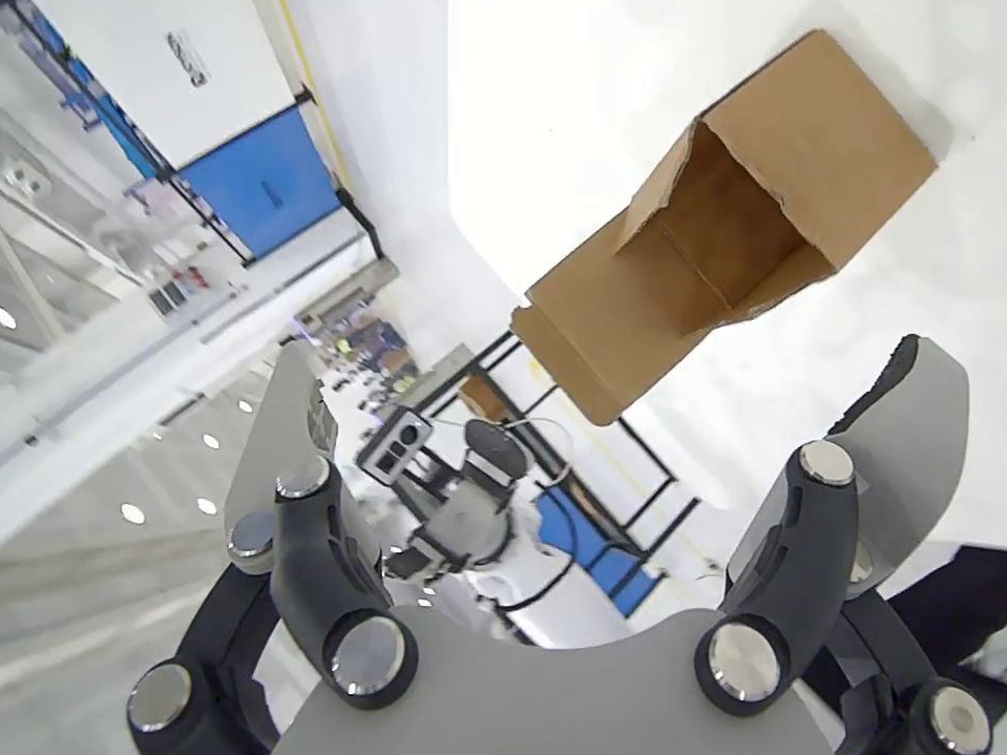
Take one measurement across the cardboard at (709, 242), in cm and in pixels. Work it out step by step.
Actual span: about 19.9 cm
Opposite edges: (552, 376), (882, 96)
Apparent span = sqrt((882 - 552)^2 + (376 - 96)^2) = 433 px
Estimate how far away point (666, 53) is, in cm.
29.1
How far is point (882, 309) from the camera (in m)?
0.283
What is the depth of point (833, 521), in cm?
6.9
